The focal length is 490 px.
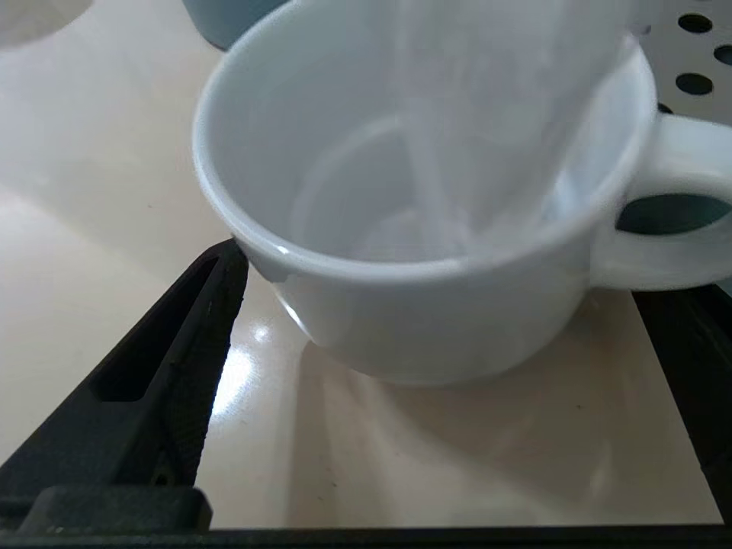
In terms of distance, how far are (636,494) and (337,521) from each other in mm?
76

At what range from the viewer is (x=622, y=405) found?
0.130 meters

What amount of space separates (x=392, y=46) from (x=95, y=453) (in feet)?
0.332

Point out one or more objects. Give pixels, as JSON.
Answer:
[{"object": "cup", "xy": [425, 305]}]

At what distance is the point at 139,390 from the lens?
88mm

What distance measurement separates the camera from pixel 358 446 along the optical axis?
5.51 inches

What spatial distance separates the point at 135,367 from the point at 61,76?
249mm

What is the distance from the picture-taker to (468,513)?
12.5cm

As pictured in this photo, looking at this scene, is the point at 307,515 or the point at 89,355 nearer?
the point at 307,515

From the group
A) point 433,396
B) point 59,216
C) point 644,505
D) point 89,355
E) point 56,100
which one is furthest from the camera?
point 56,100

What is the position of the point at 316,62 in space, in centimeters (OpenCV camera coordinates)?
(-1.1, -4.8, 11.2)

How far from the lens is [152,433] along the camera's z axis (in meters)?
0.076

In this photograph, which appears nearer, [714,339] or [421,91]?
[714,339]

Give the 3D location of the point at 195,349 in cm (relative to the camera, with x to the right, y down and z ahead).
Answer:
(-3.0, 1.3, 9.1)

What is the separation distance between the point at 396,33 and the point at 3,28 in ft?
0.981

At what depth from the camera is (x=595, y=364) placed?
137 mm

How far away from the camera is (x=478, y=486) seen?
128 millimetres

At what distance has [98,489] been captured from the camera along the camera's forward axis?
6.4cm
